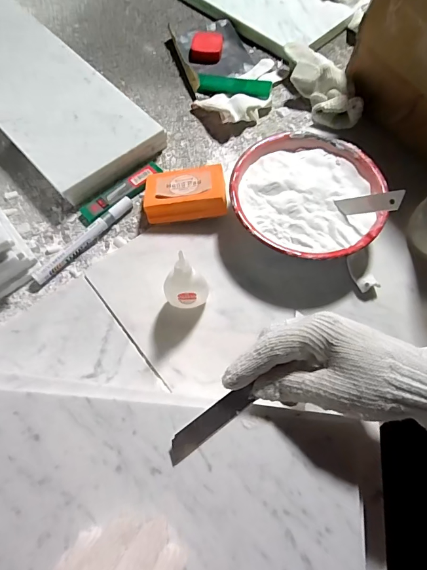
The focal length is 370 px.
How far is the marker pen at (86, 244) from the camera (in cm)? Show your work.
Edge pixels: (29, 288), (131, 200)
Physical size parallel to the image plane ≈ 16.1 cm
Size in pixels = sqrt((131 - 29)^2 + (288 - 200)^2) = 135 px
Depth = focal length * physical size / size in pixels = 370 * 16.1 / 135 = 44.1 cm
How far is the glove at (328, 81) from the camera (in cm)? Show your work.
Edge pixels: (294, 42), (348, 128)
Physical size parallel to the image plane ≈ 14.6 cm
Size in pixels = sqrt((348 - 294)^2 + (128 - 42)^2) = 102 px
Depth = focal length * physical size / size in pixels = 370 * 14.6 / 102 = 53.0 cm
